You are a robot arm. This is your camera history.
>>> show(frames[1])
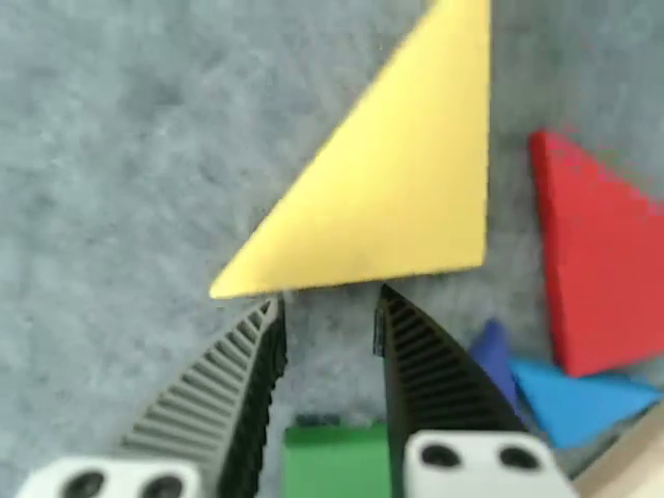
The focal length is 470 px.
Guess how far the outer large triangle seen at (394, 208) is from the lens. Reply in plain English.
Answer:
The range from the camera to the outer large triangle seen at (394, 208) is 110 millimetres.
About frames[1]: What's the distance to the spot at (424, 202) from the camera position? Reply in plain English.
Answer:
The distance between the lens and the spot at (424, 202) is 111 millimetres.
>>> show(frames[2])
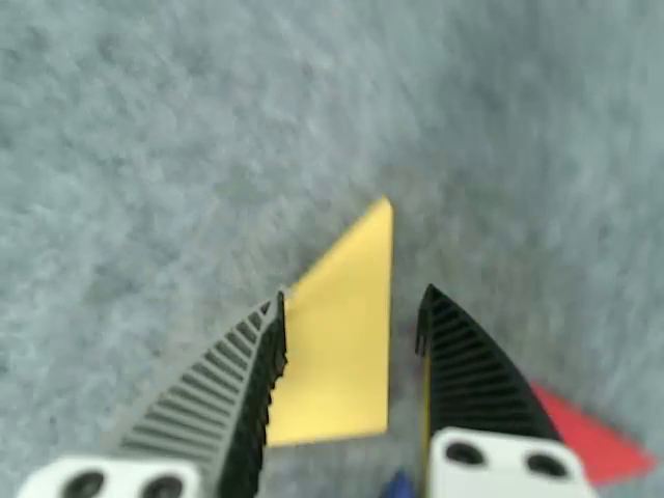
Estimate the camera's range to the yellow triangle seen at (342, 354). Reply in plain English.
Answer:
Relative to the camera, the yellow triangle seen at (342, 354) sits at a depth of 140 millimetres.
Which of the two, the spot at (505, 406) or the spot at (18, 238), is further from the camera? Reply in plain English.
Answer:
Depth comparison of the spot at (505, 406) and the spot at (18, 238): the farther is the spot at (18, 238).
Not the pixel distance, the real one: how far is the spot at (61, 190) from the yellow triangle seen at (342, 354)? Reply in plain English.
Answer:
The real-world distance between the spot at (61, 190) and the yellow triangle seen at (342, 354) is approximately 89 millimetres.
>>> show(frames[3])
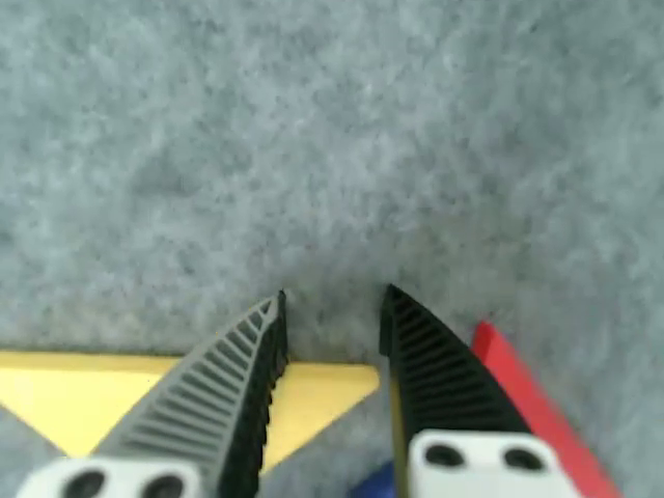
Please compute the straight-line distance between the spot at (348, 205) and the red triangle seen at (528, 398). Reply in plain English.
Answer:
As the crow flies, the spot at (348, 205) to the red triangle seen at (528, 398) is 77 millimetres.
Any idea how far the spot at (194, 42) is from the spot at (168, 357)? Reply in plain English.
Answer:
Straight-line distance, the spot at (194, 42) to the spot at (168, 357): 76 millimetres.
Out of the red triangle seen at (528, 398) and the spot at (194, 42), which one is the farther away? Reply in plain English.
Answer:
Between the red triangle seen at (528, 398) and the spot at (194, 42), the one lying at greater depth is the red triangle seen at (528, 398).
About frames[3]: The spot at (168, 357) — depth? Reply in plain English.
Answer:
The photo places the spot at (168, 357) at a depth of 120 millimetres.
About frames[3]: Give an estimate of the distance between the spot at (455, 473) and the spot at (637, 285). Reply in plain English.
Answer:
Measured in 3D, the distance from the spot at (455, 473) to the spot at (637, 285) is 104 millimetres.
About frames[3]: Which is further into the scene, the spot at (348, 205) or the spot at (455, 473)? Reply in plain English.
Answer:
Of the spot at (348, 205) and the spot at (455, 473), the one sitting further away is the spot at (348, 205).
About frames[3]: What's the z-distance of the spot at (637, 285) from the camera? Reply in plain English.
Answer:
The distance from the camera to the spot at (637, 285) is 140 millimetres.
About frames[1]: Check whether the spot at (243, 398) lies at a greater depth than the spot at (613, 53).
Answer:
no
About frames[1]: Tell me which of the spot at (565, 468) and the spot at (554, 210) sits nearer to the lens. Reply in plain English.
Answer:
Measured from the camera, the closer of the spot at (565, 468) and the spot at (554, 210) is the spot at (554, 210).
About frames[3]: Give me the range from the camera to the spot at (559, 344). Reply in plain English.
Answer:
The depth of the spot at (559, 344) is 142 millimetres.
